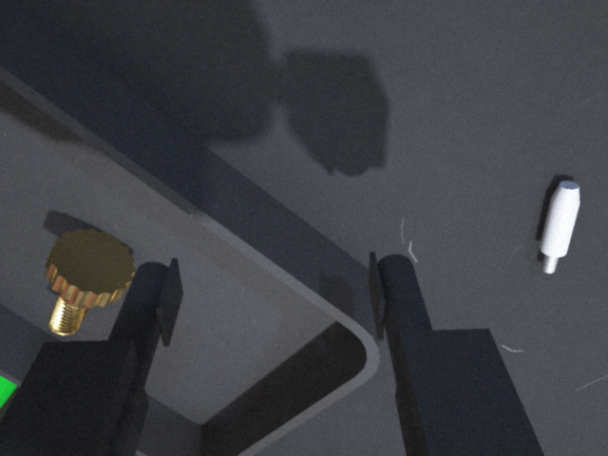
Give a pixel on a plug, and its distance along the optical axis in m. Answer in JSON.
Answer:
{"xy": [559, 224], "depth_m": 0.217}

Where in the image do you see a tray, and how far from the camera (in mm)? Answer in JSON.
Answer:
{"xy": [231, 308], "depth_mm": 288}

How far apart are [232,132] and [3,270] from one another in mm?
164

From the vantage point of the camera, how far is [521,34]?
0.19m

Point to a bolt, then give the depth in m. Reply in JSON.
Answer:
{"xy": [85, 275], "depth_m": 0.252}

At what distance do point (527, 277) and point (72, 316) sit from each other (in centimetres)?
21.5

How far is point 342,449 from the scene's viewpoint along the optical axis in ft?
1.13

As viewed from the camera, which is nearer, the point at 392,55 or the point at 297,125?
the point at 392,55

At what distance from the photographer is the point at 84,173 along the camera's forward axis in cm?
25.7

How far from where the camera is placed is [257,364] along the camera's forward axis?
0.31 meters

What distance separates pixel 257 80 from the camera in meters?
0.22

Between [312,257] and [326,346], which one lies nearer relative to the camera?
[312,257]

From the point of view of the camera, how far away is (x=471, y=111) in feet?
0.68

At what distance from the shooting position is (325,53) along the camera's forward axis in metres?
0.21

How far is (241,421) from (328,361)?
0.08 meters

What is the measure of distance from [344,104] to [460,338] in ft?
0.36

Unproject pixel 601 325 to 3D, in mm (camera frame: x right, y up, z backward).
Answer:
(134, -44, -253)

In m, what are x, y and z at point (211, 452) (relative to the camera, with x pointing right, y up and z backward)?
(-0.055, -0.134, -0.335)

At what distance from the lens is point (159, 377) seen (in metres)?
0.33

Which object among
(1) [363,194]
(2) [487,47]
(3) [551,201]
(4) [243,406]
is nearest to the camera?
(2) [487,47]
